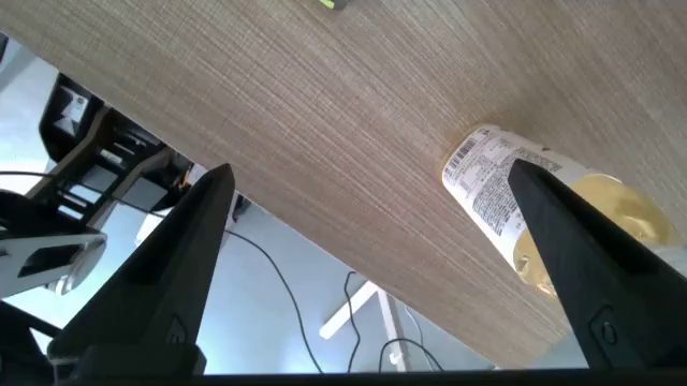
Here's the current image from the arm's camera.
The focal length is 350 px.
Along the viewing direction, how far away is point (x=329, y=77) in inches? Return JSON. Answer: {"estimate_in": 9.7}
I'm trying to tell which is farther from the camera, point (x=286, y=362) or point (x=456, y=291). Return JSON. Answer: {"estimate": "point (x=286, y=362)"}
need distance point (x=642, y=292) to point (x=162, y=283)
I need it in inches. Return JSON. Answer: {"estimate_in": 4.0}
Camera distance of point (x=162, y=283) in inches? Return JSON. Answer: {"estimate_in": 3.1}
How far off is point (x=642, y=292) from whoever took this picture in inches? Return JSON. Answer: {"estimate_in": 2.9}
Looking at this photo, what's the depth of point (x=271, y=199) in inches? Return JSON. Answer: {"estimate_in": 10.9}
